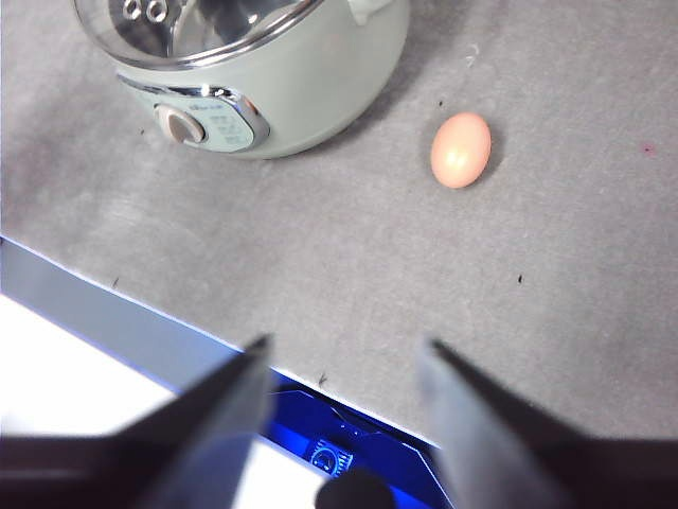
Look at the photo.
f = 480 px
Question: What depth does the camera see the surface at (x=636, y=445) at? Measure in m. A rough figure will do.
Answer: 0.06 m

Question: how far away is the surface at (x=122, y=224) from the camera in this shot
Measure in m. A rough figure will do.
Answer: 0.45 m

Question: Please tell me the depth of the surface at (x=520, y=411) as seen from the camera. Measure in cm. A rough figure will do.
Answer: 9 cm

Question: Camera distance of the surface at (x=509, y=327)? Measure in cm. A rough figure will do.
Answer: 33 cm

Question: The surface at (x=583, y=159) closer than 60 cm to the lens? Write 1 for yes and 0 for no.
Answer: 1

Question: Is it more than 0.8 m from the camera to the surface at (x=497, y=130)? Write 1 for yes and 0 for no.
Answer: 0

